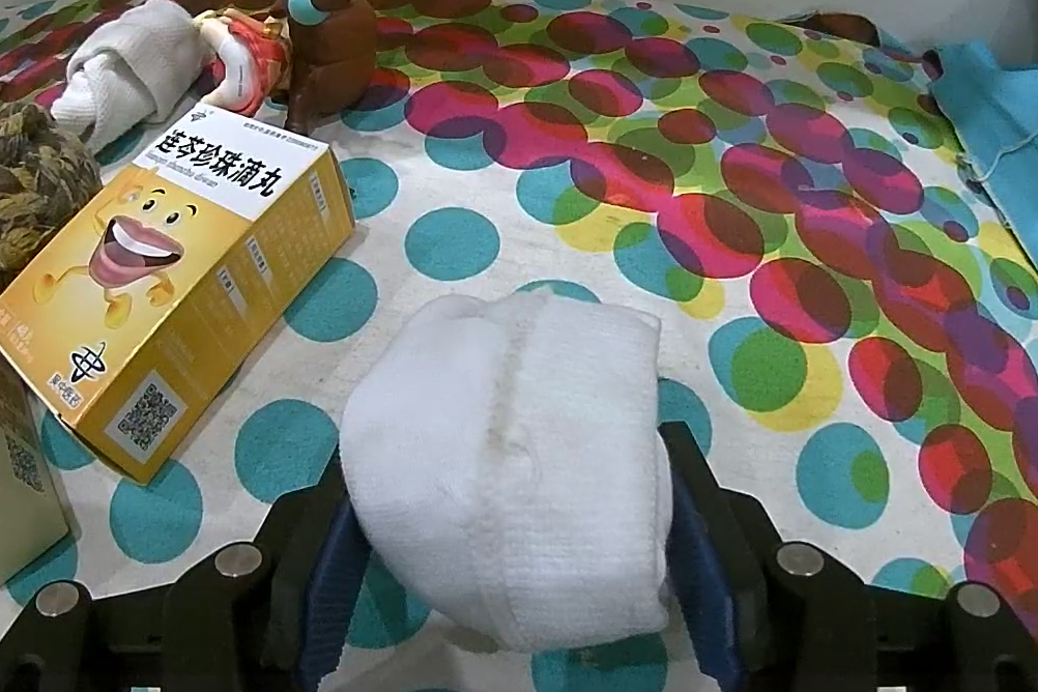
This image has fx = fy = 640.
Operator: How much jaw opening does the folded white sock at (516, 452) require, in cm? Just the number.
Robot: 4.8
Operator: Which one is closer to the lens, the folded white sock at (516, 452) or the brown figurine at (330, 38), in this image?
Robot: folded white sock
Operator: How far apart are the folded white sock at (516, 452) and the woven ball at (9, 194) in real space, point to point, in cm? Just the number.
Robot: 13.5
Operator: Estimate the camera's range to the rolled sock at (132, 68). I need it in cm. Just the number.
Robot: 17.1
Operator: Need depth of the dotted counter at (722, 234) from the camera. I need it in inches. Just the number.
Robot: 6.4
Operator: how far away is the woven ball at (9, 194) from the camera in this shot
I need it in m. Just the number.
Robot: 0.119
